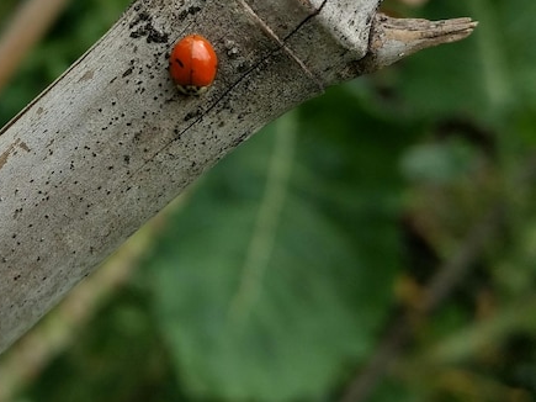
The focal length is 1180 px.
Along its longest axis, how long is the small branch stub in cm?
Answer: 1.2 centimetres
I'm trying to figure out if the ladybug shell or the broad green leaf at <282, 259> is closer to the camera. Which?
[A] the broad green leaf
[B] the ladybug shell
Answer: B
